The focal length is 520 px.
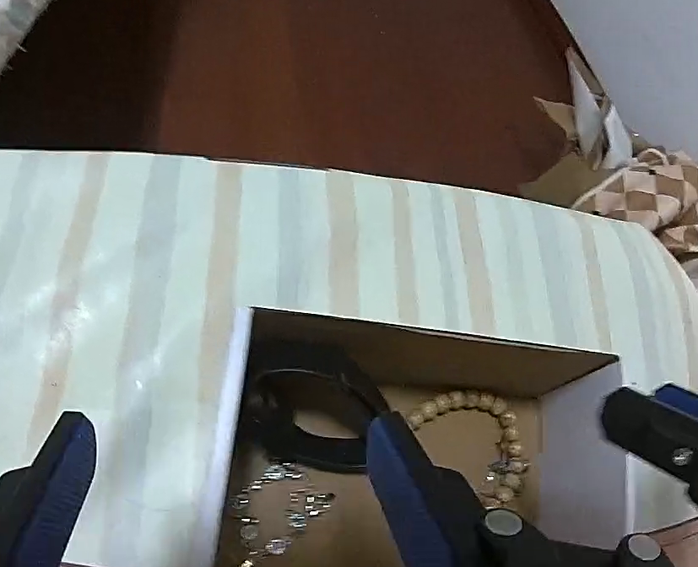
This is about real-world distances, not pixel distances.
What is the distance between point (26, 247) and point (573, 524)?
1.032 feet

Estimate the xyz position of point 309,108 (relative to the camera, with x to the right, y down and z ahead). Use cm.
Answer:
(-6.4, -32.3, 92.1)

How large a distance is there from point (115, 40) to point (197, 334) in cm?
91.5

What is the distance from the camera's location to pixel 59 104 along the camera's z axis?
78.8 cm

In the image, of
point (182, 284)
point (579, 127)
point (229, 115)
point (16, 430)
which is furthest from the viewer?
point (229, 115)

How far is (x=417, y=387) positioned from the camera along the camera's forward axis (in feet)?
0.833

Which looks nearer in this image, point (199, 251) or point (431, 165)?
point (199, 251)

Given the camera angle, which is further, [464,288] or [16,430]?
[464,288]

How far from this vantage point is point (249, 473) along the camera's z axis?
0.219 meters

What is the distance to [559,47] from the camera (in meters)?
1.219

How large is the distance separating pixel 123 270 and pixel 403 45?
1.015 metres

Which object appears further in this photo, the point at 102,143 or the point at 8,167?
the point at 102,143

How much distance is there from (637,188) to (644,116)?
17.90 inches

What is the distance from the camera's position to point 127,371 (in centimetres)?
22.3

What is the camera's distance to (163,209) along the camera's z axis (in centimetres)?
26.4

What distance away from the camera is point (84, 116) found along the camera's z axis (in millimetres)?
792

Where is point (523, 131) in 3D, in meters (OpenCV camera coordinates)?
(0.393, -0.323, 1.055)

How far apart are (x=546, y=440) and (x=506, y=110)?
960mm

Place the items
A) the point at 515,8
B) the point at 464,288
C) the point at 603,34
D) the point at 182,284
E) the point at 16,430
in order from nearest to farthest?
the point at 16,430
the point at 182,284
the point at 464,288
the point at 603,34
the point at 515,8

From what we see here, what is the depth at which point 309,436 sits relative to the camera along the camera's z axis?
230mm

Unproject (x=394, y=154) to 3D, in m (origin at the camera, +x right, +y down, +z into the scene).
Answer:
(0.088, -0.231, 0.922)

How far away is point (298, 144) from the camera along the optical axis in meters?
0.876

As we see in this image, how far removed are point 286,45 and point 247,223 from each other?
84.6 cm
